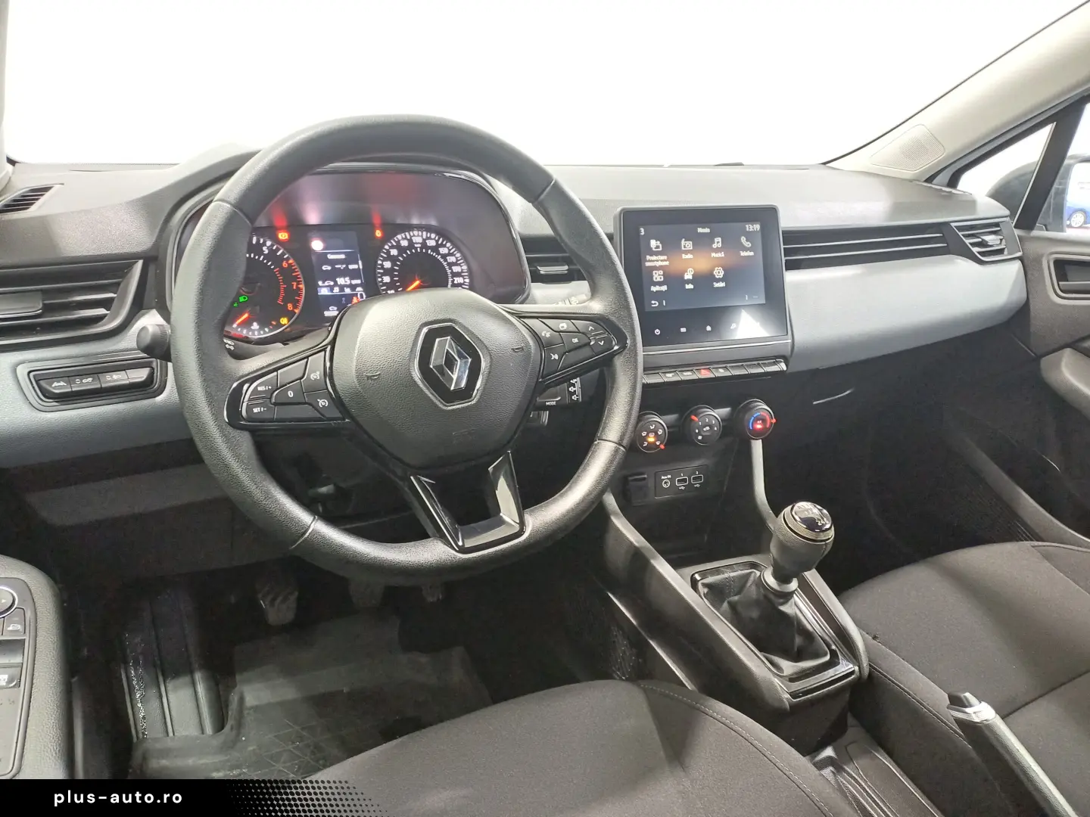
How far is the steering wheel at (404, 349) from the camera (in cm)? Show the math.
Edge pixels: (170, 349), (641, 349)
True span ≈ 37.7 cm
Apparent span = 641 - 170 = 471 px
Focal length ≈ 790 px
Distance from the camera = focal length * true span / apparent span = 790 * 37.7 / 471 = 63.2 cm
